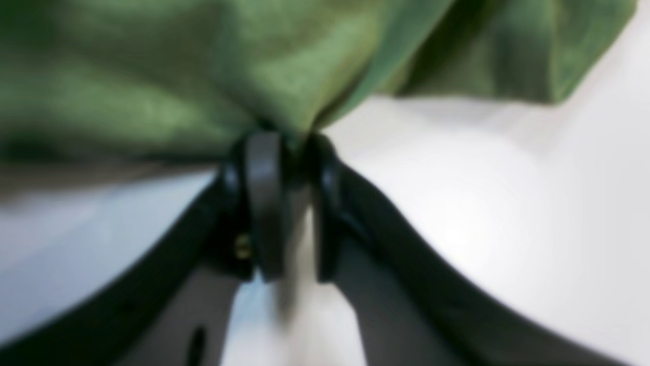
[request] Quick one: depth of the surface at (406, 266)? Don't use digits.
[reply] three inches
[request] what's the real distance the surface at (493, 23) to the surface at (29, 235)
Don't use digits.
[reply] six inches
[request] What distance is there between the surface at (31, 226) and the surface at (405, 107)? Don't use digits.
[reply] five inches
[request] How far off is the surface at (29, 235) from whoever took this picture? Don't use digits.
[reply] four inches
[request] What distance is the surface at (156, 233) from the camera at? Don't use digits.
[reply] four inches
[request] Can you tell how far the surface at (31, 226) is from the camera? Don't use digits.
[reply] four inches
[request] Given the surface at (638, 346) and the surface at (405, 107), return the one farther from the camera.
[reply] the surface at (638, 346)
